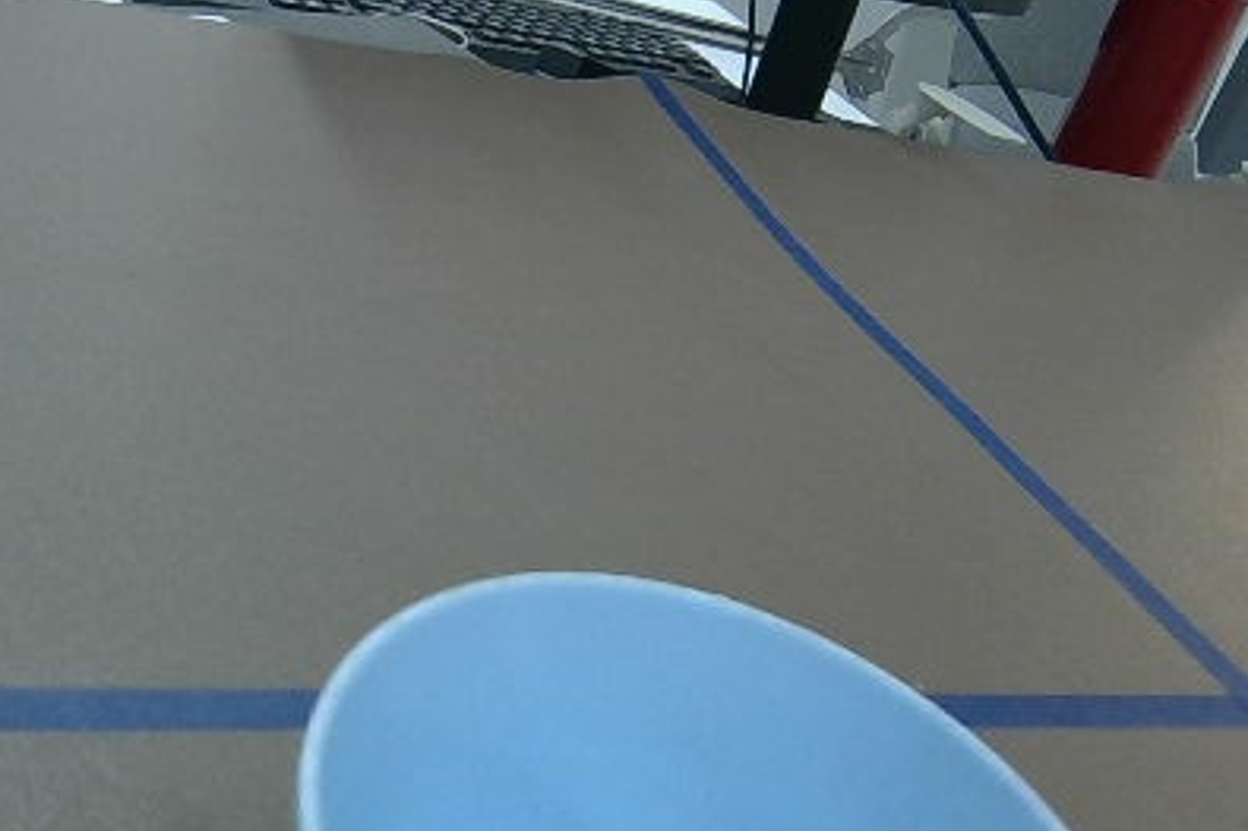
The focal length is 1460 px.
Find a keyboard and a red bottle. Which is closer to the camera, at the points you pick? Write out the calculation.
Keyboard: at (513, 33), depth ≈ 100.8 cm
Red bottle: at (1180, 11), depth ≈ 77.1 cm
Comparison: 77.1 < 100.8
Closer: red bottle
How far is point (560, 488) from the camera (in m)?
0.342
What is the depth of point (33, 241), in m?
0.383
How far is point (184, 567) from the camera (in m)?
0.281
